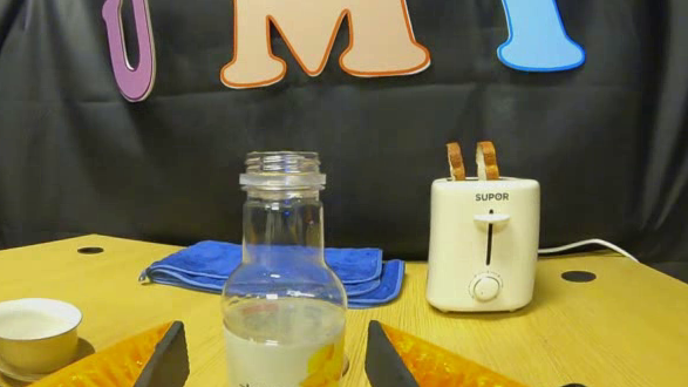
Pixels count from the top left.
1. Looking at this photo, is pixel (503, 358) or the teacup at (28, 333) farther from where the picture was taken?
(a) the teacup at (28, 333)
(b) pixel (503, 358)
b
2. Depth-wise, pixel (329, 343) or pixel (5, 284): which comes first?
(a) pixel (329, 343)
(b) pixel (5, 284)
a
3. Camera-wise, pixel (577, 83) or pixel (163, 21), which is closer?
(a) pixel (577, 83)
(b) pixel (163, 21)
a
